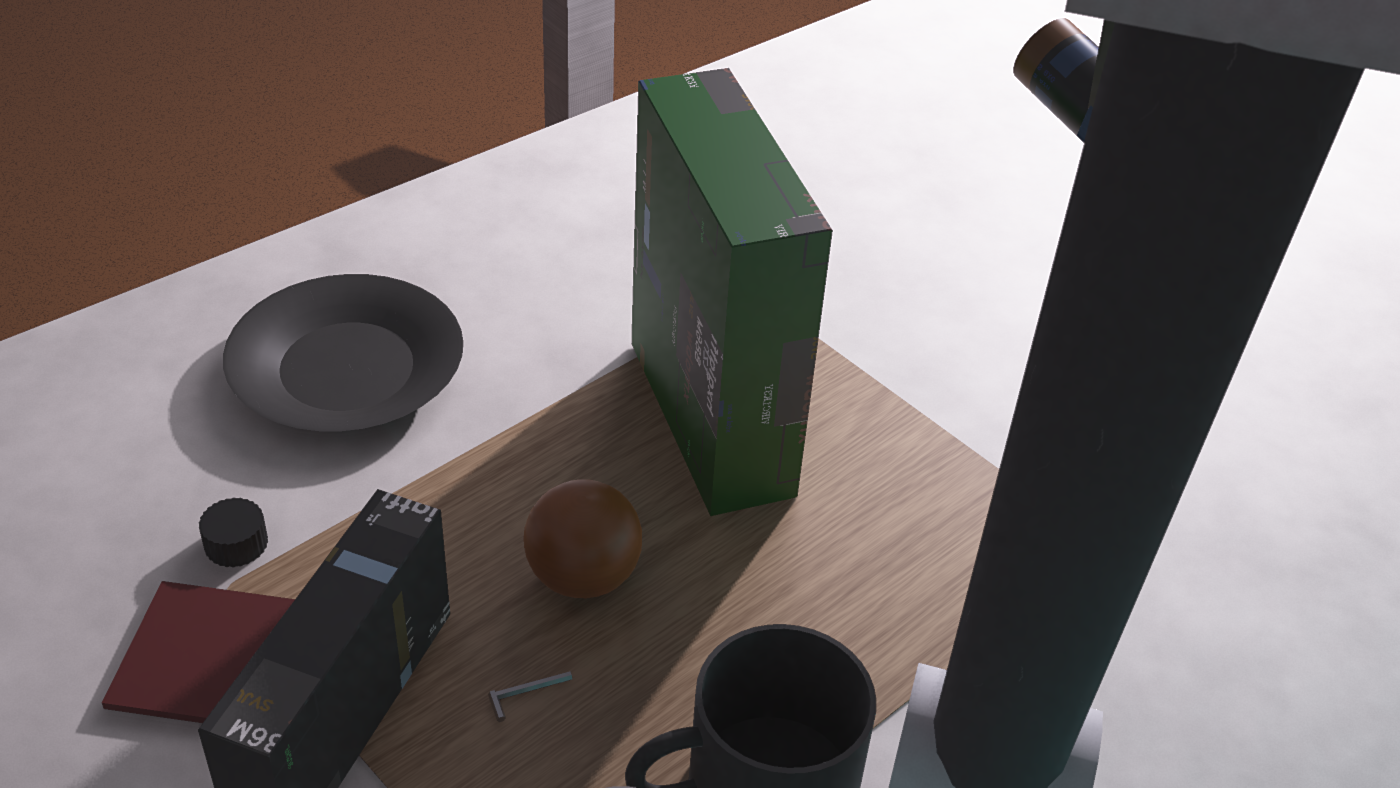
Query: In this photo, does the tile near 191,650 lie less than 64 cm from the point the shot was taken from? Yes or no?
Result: No.
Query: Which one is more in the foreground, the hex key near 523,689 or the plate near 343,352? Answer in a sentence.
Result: Between the hex key near 523,689 and the plate near 343,352, the one closer to the camera is the hex key.
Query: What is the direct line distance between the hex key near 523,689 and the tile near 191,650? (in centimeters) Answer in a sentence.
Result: Measured point to point, the hex key near 523,689 and the tile near 191,650 are 18.1 cm apart.
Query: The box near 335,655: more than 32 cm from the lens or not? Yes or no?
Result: Yes.
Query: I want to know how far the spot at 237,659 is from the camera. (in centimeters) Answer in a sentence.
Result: The spot at 237,659 appears at a camera distance of 86.7 cm.
